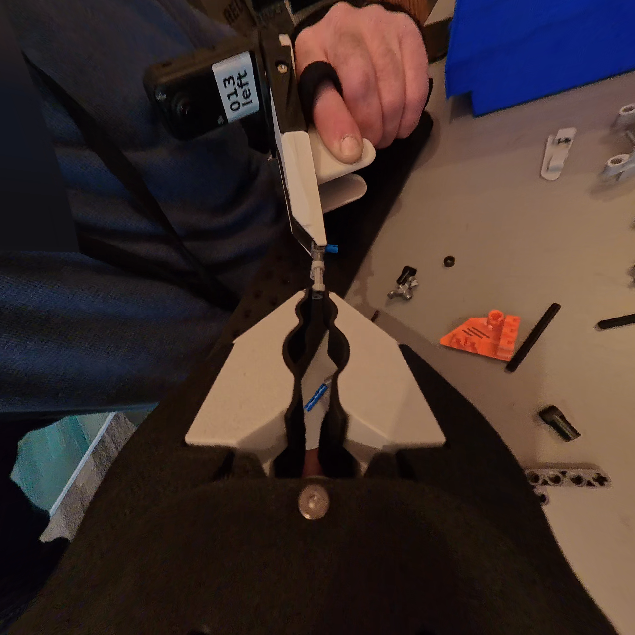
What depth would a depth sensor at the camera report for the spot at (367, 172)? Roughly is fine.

24 cm

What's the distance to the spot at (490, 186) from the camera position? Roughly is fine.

20 cm

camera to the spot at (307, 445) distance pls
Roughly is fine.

19 cm

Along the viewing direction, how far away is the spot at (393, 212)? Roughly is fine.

24 cm

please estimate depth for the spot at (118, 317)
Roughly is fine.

21 cm

